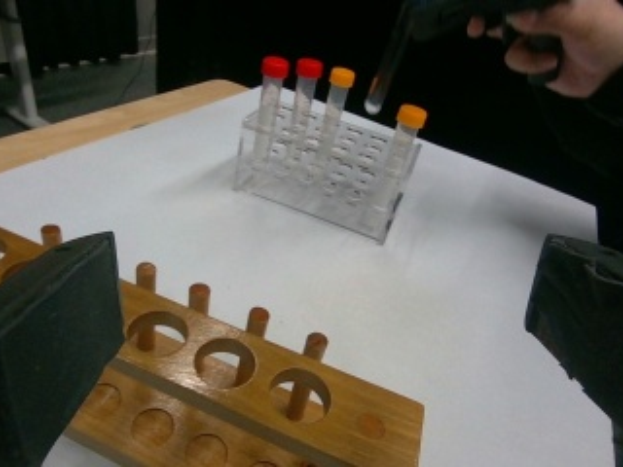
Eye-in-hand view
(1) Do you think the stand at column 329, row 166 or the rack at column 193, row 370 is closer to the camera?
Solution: rack
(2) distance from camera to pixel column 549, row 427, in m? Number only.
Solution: 0.270
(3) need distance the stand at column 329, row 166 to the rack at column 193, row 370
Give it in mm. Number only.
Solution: 252
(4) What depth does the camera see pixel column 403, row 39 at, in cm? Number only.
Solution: 32.6
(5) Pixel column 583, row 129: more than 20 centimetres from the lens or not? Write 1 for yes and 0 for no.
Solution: 1
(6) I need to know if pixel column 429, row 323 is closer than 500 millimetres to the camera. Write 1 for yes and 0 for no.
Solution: 1
